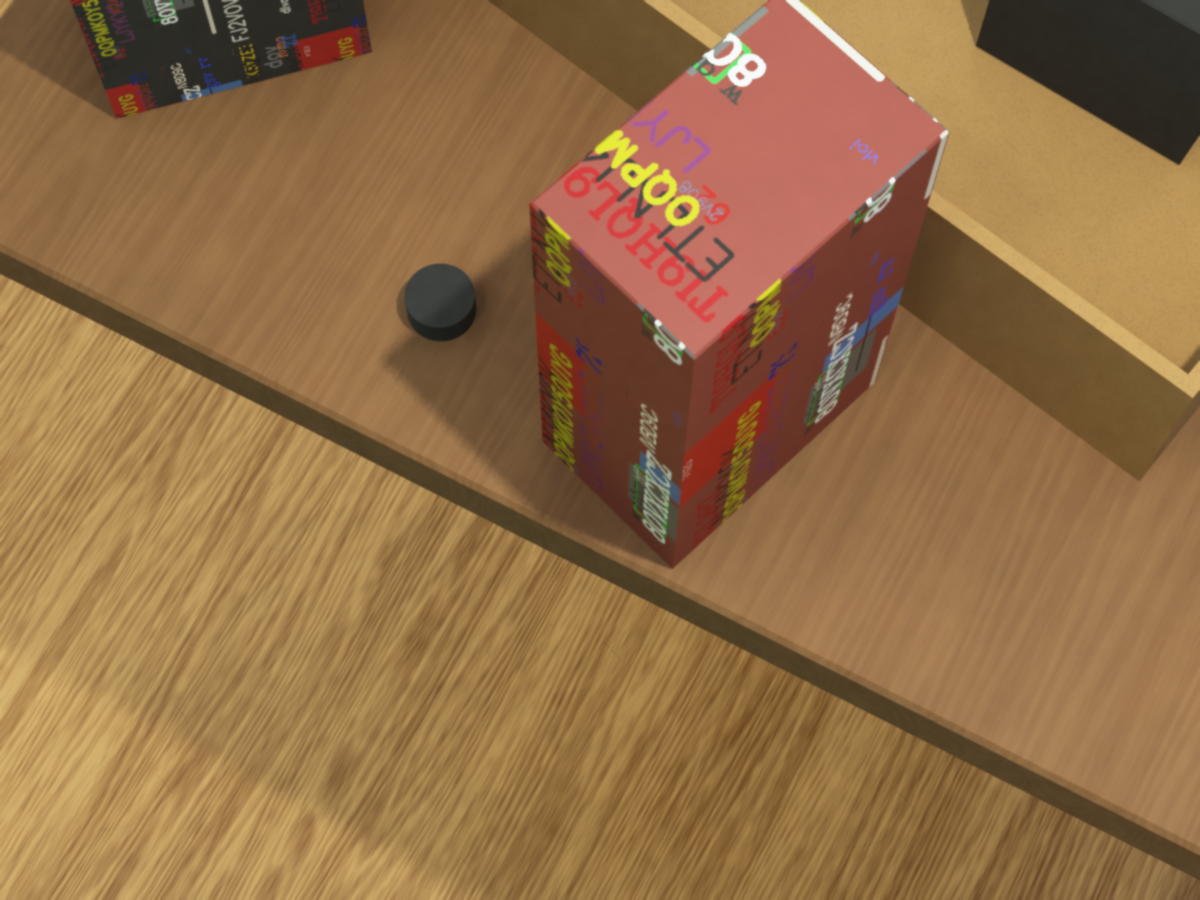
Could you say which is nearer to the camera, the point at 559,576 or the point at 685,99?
the point at 685,99

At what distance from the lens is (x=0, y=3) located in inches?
68.11

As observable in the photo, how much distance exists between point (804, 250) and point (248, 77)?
293 mm

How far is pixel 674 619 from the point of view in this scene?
1.56 m

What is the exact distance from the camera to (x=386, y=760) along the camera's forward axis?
1.53 meters

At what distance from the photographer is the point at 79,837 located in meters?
1.51

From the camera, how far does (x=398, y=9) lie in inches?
33.44

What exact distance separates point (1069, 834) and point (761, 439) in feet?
2.81

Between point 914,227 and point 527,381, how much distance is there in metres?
0.17

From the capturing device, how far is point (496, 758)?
152.7 cm

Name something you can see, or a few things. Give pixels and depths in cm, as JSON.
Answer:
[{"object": "box", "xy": [726, 272], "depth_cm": 61.5}]

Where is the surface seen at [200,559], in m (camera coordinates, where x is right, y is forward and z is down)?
(-0.271, 1.575, 0.074)

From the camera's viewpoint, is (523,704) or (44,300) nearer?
(523,704)

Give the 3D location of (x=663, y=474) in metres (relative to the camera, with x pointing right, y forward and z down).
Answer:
(0.019, 0.703, 0.007)

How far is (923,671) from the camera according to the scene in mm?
761

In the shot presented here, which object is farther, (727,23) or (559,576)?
(559,576)

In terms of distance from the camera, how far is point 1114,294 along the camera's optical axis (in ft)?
2.65

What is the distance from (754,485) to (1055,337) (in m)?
0.11
